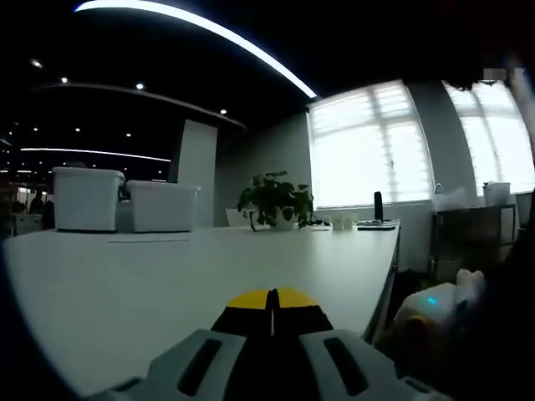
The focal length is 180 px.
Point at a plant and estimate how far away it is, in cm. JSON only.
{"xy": [270, 194], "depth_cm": 93.2}
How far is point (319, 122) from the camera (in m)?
2.56
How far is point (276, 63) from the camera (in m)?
1.58
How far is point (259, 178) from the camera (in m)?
1.00
